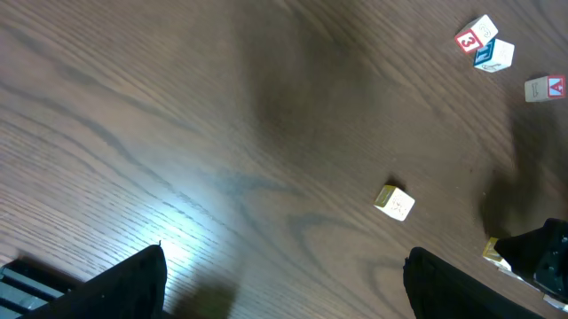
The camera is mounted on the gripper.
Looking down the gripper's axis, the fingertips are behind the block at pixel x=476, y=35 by 32.5 cm.
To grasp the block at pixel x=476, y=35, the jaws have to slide right.
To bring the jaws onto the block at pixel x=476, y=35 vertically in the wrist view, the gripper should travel 5.6 cm up.
